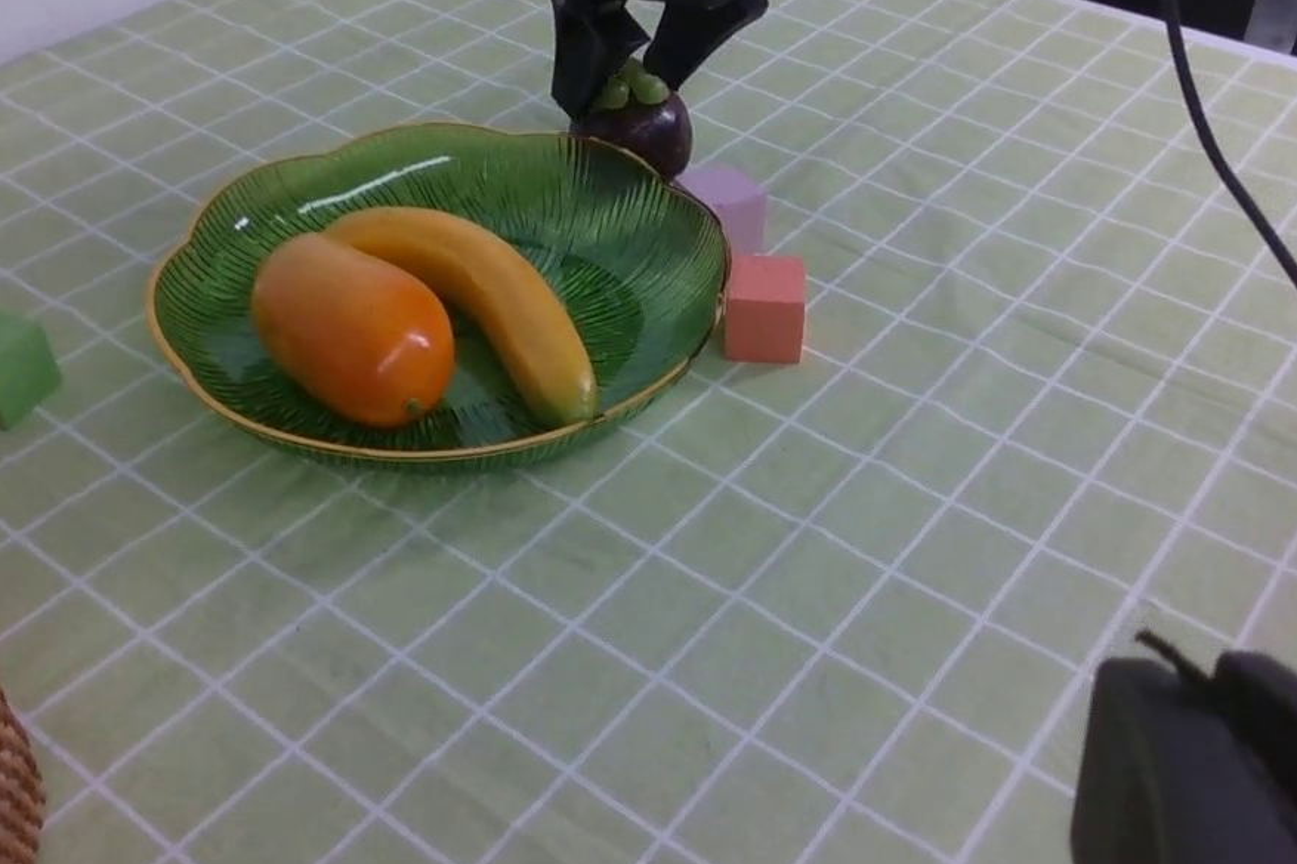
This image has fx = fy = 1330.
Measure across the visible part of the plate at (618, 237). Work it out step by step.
Physical size ≈ 24.5 cm
Edges: (150, 286), (719, 308)
Size in pixels = √((719 - 150)² + (308 - 286)²) = 569 px
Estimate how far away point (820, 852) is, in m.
0.43
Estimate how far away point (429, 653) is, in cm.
48.3
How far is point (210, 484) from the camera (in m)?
0.54
